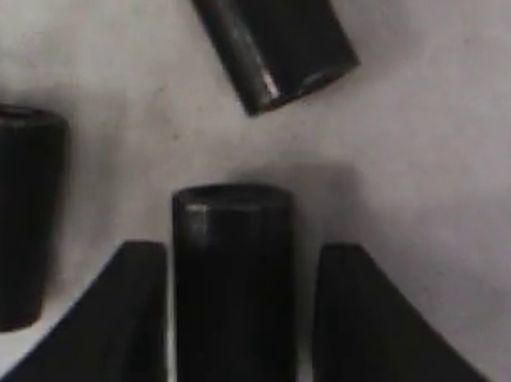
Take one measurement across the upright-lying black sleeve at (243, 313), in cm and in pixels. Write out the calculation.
Physical span ~ 1.7 cm
Opposite edges: (174, 313), (296, 313)
Span in pixels = 296 - 174 = 122 px
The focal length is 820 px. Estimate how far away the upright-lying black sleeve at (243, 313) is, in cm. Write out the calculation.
Distance from the camera = focal length * physical span / span in pixels = 820 * 1.7 / 122 = 11.4 cm
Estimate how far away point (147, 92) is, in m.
0.131
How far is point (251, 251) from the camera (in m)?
0.110
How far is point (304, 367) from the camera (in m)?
0.124
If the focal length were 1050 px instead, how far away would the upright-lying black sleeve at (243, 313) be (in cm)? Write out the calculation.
Distance from the camera = focal length * physical span / span in pixels = 1050 * 1.7 / 122 = 14.6 cm
